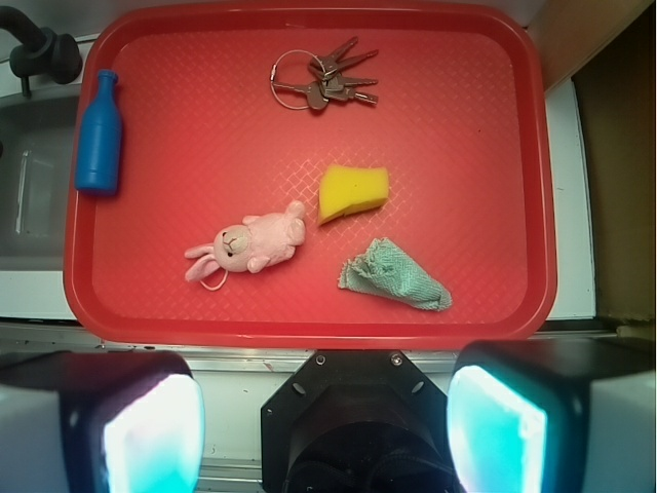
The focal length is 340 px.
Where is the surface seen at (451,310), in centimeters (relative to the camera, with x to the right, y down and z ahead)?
(11.7, 5.0, 28.1)

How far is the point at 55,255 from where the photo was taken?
310 millimetres

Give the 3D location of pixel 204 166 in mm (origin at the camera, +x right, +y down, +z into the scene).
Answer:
(-95, -75, 297)

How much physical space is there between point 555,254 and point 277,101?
0.270 metres

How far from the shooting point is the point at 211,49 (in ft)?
0.996

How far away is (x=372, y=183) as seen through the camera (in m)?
0.266

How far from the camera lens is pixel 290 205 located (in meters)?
0.267

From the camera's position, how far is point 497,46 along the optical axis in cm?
29.4

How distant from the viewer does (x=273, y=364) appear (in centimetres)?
29.1

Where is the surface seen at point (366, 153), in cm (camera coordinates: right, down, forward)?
(4.8, -8.5, 29.3)

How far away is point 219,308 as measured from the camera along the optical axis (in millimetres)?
289

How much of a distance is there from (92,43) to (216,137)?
0.176 m

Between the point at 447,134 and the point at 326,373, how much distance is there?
227mm

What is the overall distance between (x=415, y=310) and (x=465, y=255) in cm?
6.4

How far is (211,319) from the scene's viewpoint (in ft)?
0.949

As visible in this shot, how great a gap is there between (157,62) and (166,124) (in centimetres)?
6.4

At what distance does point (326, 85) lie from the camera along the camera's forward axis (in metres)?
0.294

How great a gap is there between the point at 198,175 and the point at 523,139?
11.29 inches
